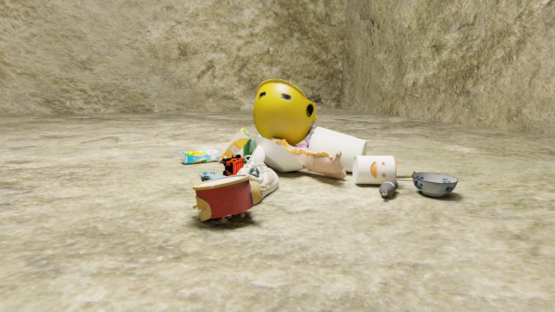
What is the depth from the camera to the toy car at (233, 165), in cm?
118.1
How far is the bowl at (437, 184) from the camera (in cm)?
104.2
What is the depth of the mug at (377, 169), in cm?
111.6
